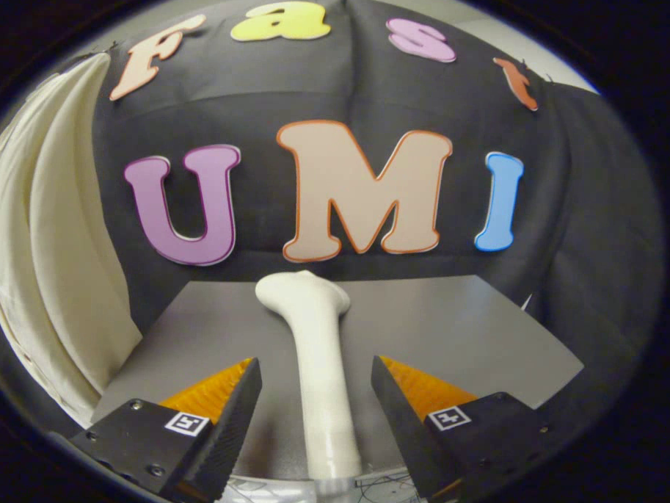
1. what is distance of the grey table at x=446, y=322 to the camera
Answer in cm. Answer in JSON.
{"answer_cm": 27.6}
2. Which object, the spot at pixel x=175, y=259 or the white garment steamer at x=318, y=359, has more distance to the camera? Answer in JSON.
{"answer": "spot at pixel x=175, y=259"}
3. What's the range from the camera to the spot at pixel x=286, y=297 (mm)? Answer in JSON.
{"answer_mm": 243}
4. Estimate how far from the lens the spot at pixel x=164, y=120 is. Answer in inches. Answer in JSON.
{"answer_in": 12.8}
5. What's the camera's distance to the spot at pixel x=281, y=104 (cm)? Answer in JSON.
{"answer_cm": 35.8}
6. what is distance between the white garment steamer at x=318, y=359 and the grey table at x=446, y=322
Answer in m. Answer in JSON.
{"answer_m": 0.193}
